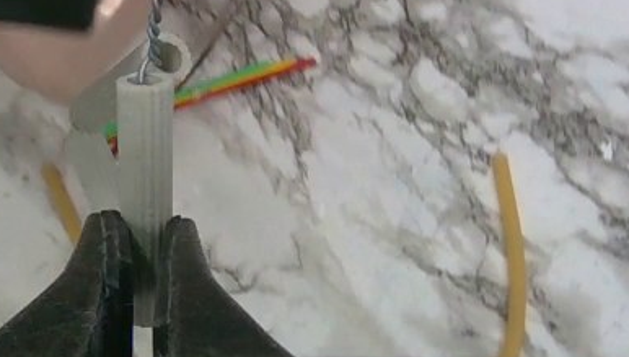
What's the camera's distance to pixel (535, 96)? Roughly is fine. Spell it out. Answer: fifteen inches
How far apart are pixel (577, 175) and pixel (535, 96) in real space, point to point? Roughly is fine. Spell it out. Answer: two inches
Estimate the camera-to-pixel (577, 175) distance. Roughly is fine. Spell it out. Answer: fifteen inches
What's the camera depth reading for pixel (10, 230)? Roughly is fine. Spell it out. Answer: fifteen inches
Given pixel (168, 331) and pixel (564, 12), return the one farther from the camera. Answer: pixel (564, 12)
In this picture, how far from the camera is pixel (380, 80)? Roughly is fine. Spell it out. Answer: fifteen inches
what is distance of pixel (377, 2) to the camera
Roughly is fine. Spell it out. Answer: sixteen inches
